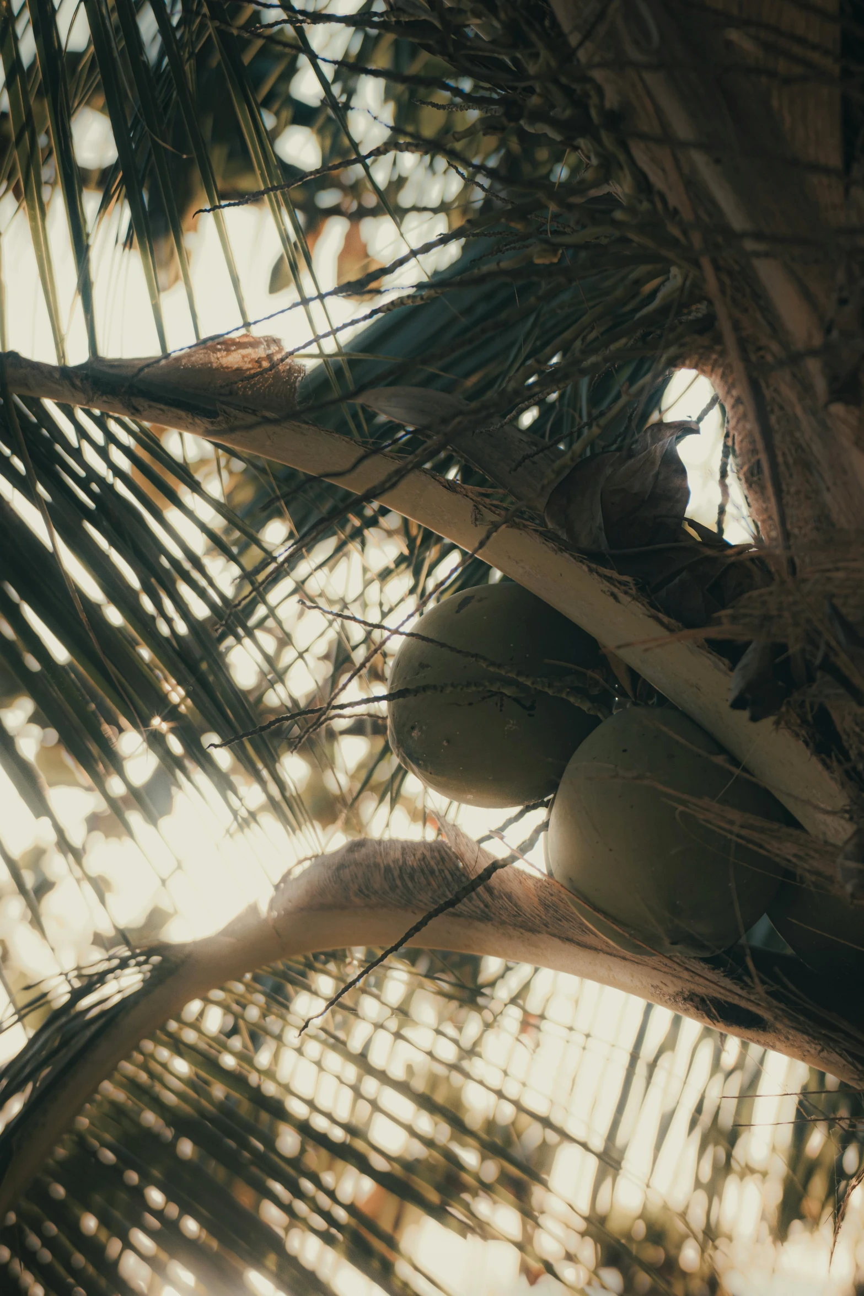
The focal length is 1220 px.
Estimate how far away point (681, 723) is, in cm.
92.7
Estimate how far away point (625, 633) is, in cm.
91.1
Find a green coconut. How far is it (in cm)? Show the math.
Pixel: (658, 839)
Endpoints: (604, 722), (713, 953)
Apparent size = √((713 - 604)² + (953 - 722)²) = 255 px
Physical size ≈ 19.5 cm
Distance from the camera = focal length · physical size / apparent size = 1220 · 19.5 / 255 = 93.3 cm
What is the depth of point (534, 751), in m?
1.04
